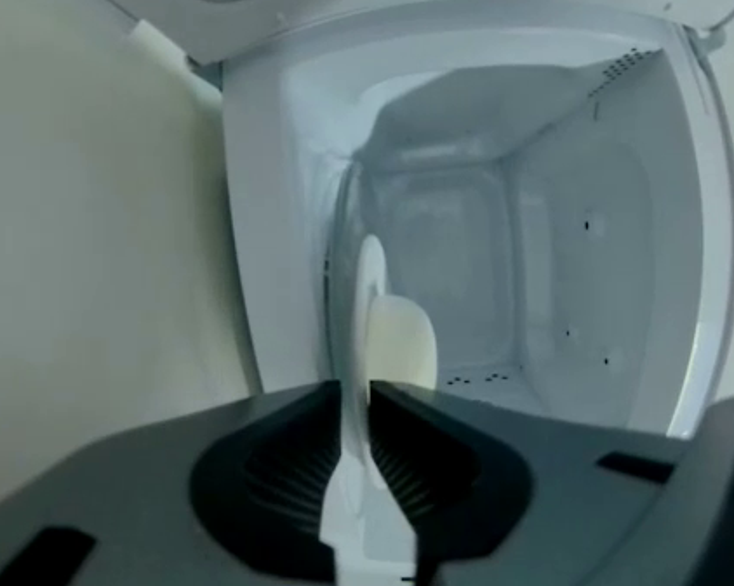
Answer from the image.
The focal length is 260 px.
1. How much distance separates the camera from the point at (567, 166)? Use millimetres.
Depth: 175 mm.
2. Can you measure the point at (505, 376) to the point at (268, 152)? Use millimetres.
Looks like 349 mm.
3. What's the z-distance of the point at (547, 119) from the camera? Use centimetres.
Looks like 16.1 cm.
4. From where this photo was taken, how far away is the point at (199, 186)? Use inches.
The point at (199, 186) sits about 3.9 in away.
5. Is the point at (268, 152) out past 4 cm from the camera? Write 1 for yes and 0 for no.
1
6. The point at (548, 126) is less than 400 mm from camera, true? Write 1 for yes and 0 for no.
1
